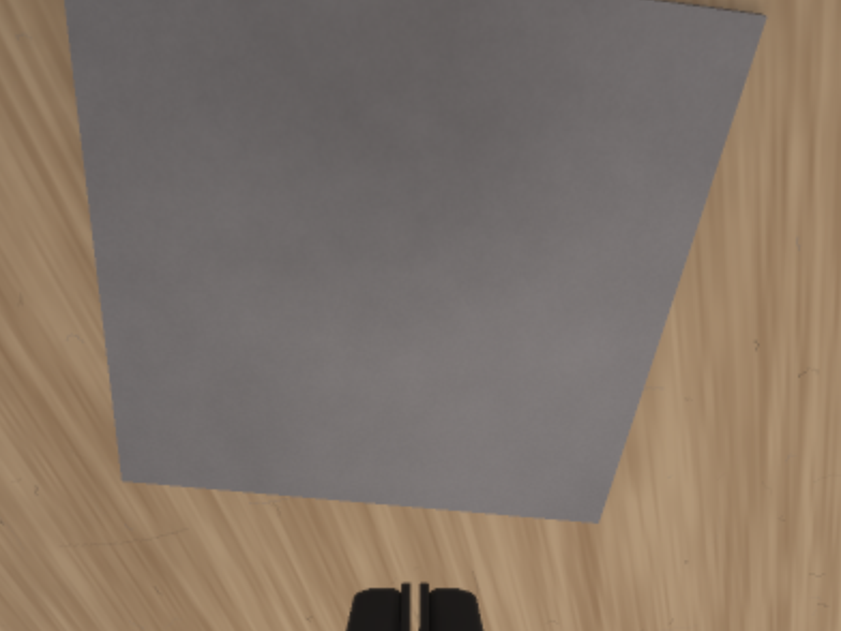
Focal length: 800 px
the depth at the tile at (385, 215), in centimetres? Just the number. 13.9
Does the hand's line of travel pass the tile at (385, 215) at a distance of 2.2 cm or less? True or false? False.
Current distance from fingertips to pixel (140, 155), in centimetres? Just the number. 8.7
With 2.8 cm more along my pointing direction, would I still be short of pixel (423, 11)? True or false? True.
